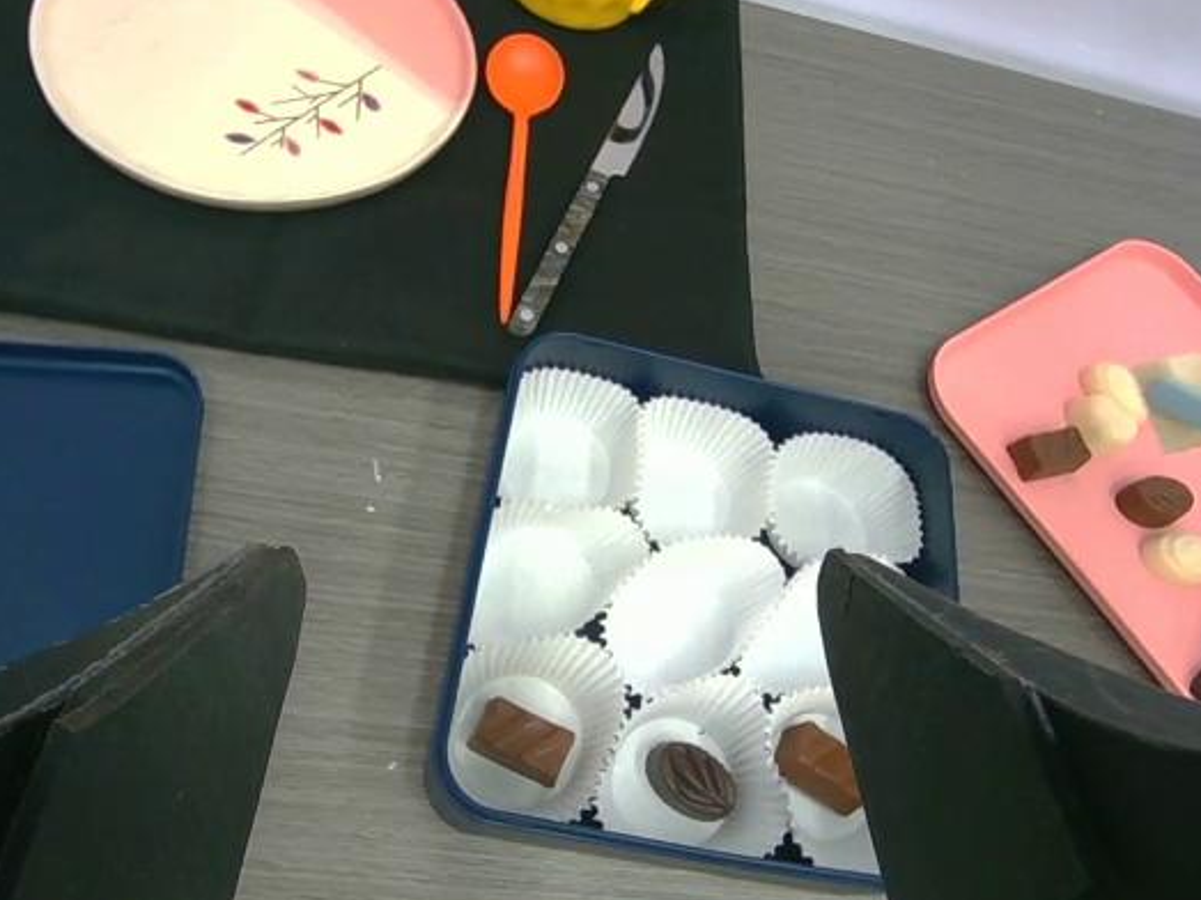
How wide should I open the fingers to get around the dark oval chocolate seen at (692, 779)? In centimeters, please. 3 cm
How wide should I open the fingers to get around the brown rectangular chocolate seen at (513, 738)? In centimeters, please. 2 cm
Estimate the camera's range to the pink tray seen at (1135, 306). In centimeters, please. 51 cm
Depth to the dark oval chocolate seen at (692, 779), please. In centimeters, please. 33 cm
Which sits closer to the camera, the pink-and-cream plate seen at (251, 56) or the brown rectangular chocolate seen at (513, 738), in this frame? the brown rectangular chocolate
